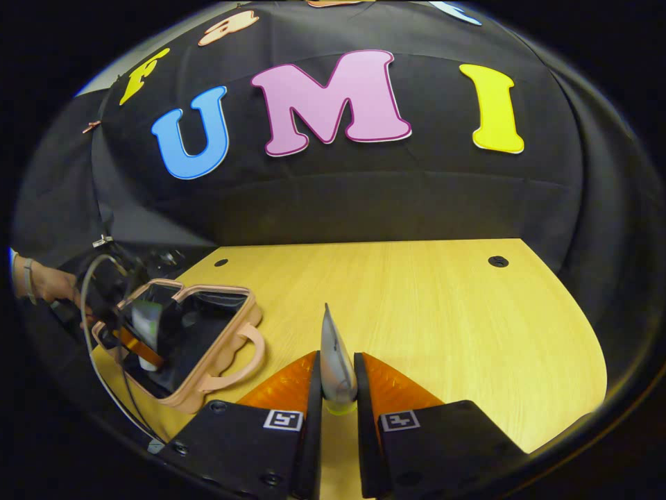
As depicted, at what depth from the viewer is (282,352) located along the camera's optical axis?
0.341 m

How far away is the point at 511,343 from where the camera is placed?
9.49 inches

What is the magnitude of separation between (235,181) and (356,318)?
552 millimetres

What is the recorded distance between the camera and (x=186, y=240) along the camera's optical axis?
0.792 metres

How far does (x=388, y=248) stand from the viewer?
609 millimetres

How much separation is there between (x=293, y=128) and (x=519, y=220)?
2.276 ft

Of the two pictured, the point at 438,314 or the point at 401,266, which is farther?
the point at 401,266

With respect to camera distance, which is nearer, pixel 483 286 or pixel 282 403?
pixel 282 403

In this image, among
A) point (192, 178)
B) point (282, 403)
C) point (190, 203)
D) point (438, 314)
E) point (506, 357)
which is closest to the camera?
point (282, 403)

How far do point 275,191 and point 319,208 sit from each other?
0.460ft

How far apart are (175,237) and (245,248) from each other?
1.112 feet

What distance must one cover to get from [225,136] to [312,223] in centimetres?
40.7

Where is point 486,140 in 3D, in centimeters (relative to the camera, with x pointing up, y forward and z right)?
(31.1, 38.4, 37.5)

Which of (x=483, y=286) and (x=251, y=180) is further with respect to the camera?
(x=251, y=180)

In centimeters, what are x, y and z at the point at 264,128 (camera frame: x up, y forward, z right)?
(36.5, 48.8, -18.2)

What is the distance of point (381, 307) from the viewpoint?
40.8 centimetres

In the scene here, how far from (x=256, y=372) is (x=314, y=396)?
0.297m

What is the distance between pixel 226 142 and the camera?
0.518 metres

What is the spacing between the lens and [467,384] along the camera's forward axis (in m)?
0.209

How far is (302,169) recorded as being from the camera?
54.6 centimetres

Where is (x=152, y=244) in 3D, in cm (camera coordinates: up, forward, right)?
(3.3, 72.2, -77.6)

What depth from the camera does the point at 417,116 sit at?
0.402 meters

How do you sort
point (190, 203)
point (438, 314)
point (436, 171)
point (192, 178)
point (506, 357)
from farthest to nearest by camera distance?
point (190, 203)
point (192, 178)
point (436, 171)
point (438, 314)
point (506, 357)
